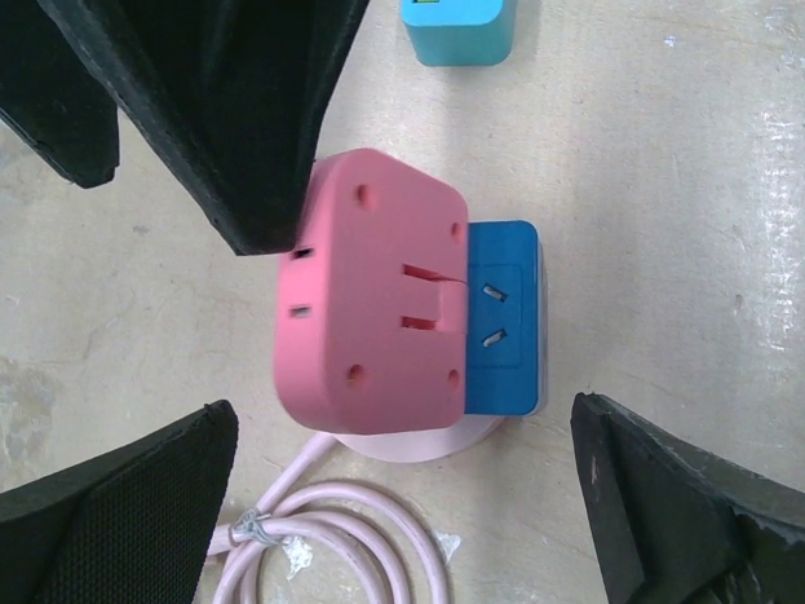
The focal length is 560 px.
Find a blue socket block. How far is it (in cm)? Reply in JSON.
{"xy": [461, 29], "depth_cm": 25.1}
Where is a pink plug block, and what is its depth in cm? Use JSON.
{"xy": [370, 345], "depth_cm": 12.4}
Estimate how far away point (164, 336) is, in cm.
29.4
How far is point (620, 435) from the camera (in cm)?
11.3
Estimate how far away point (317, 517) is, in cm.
25.7
